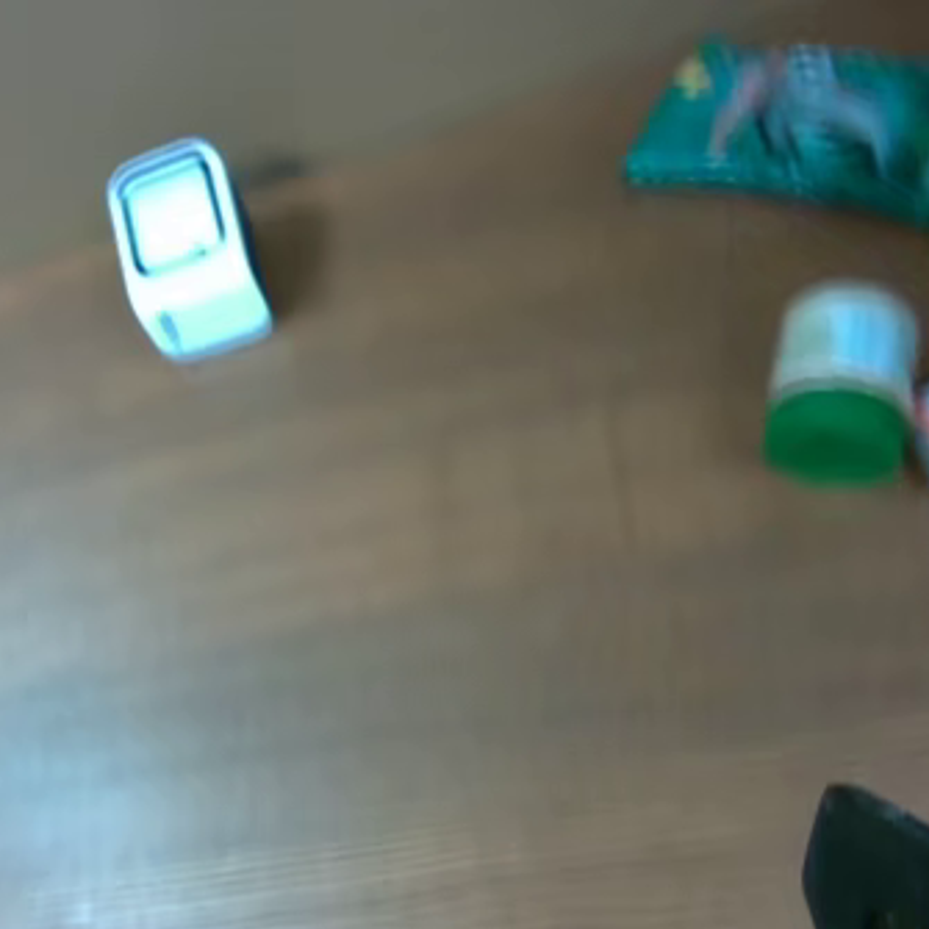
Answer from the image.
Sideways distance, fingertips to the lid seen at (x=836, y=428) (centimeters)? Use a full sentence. The arm's lateral step to align the jaws with the lid seen at (x=836, y=428) is 22.8cm right.
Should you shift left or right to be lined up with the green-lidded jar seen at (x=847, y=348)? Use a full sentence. With the gripper as reference, the green-lidded jar seen at (x=847, y=348) sits to the right.
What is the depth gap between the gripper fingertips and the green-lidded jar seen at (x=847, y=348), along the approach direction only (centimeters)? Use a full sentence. Moving straight along its axis, the tool tip reaches the level of the green-lidded jar seen at (x=847, y=348) after 37.0cm.
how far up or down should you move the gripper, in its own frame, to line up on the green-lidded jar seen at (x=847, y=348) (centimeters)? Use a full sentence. The up/down offset of the green-lidded jar seen at (x=847, y=348) from the tool axis, in the gripper's own frame, is 4.7cm down.
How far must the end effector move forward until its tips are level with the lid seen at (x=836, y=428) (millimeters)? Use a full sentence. To be level with the lid seen at (x=836, y=428), the gripper must still advance 352mm.
